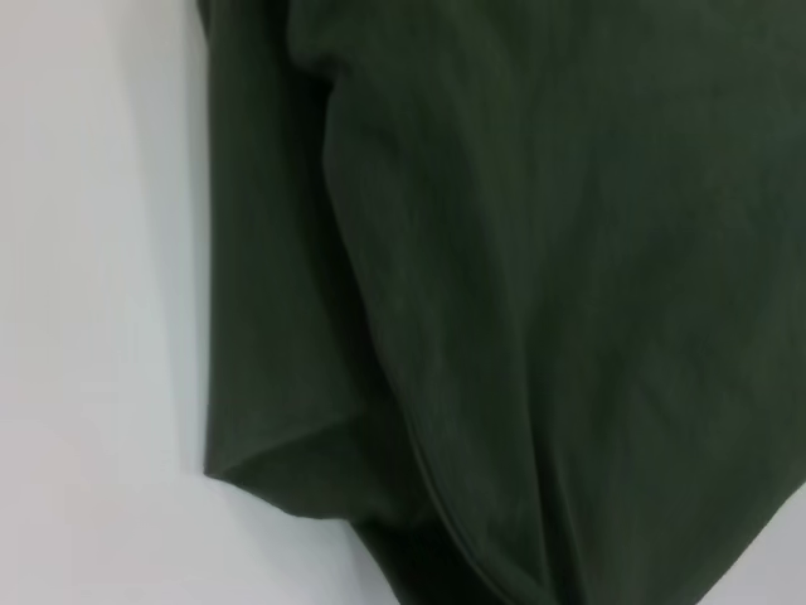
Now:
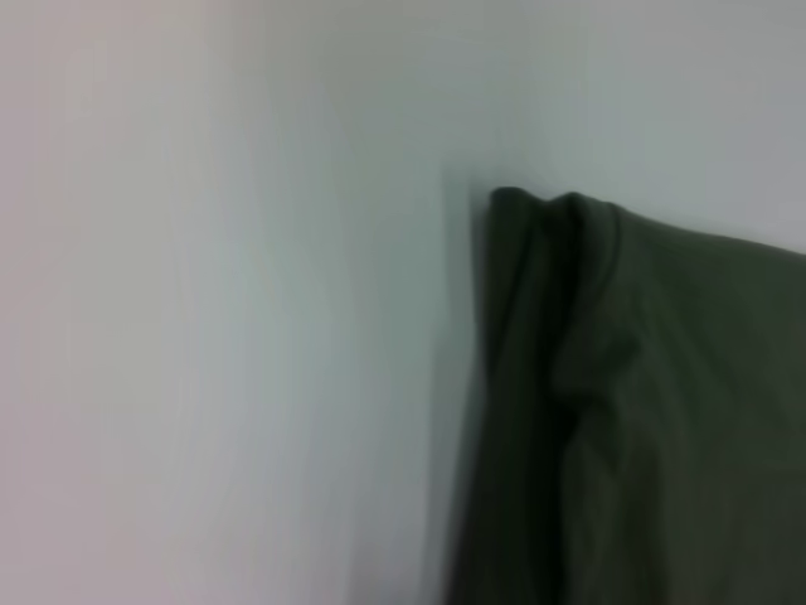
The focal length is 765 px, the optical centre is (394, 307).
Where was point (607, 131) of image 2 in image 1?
out of view
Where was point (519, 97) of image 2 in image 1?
out of view
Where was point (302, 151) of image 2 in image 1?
out of view
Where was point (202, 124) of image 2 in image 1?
out of view
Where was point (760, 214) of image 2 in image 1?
out of view
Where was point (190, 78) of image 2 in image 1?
out of view
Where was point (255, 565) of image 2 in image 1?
out of view
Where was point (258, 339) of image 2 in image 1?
out of view
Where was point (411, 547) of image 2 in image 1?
[149, 295]
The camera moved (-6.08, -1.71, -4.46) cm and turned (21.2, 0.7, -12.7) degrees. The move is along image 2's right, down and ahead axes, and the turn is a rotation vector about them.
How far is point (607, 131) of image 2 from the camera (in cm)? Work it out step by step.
Match in image 1: out of view, so can't triangulate
Depth ≈ 27.2 cm
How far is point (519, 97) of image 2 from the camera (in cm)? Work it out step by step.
Match in image 1: out of view, so can't triangulate
Depth ≈ 25.1 cm
